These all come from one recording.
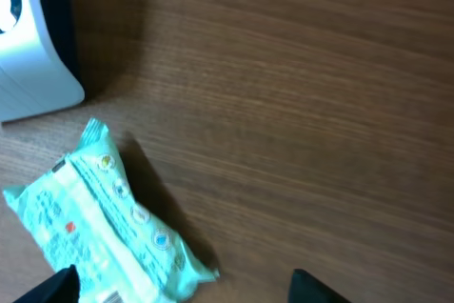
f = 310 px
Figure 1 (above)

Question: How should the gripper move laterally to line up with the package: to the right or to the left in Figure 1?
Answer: left

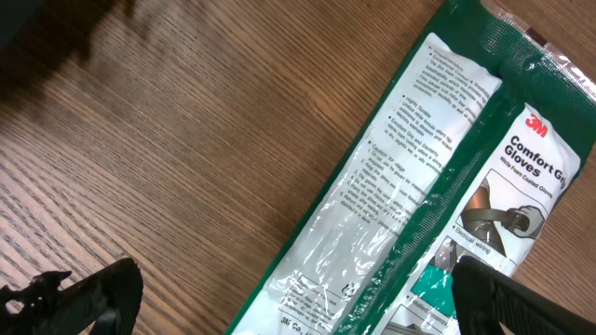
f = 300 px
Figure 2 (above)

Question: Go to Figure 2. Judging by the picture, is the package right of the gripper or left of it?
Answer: right

